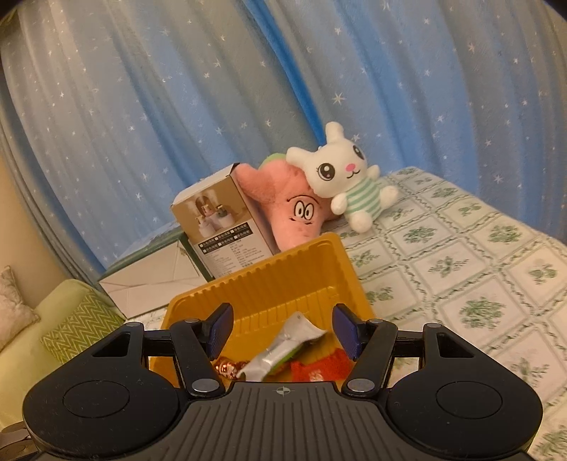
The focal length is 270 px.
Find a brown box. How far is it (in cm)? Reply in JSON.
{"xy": [227, 231], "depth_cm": 48.3}
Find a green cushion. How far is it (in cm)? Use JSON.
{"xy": [93, 319], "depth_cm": 96.7}
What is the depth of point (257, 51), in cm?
48.3
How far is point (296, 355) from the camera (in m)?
0.286
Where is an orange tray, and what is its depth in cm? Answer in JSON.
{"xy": [310, 277], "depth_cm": 35.5}
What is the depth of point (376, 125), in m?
0.553
